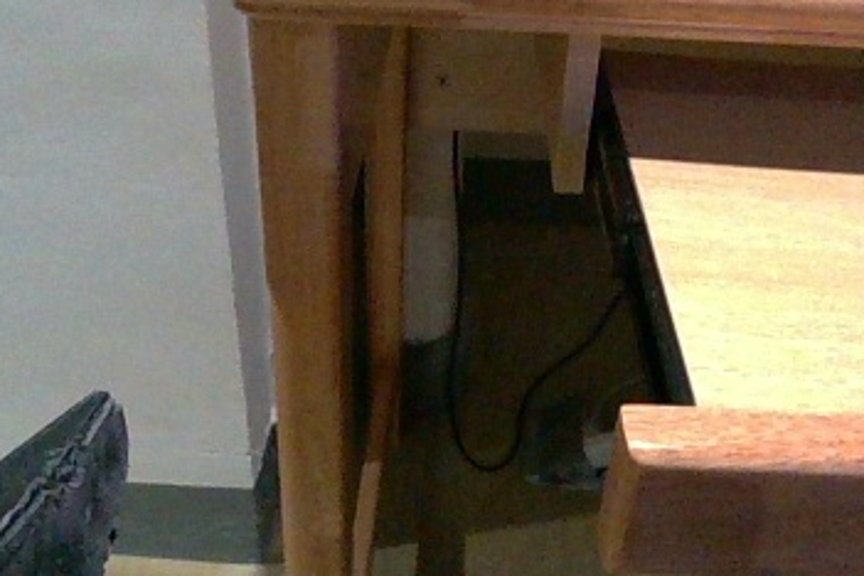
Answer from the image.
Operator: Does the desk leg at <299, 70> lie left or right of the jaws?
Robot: left
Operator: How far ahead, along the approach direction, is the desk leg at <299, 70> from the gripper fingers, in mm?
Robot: 312 millimetres
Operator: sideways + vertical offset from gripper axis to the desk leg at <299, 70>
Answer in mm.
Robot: 61 millimetres left, then 77 millimetres down
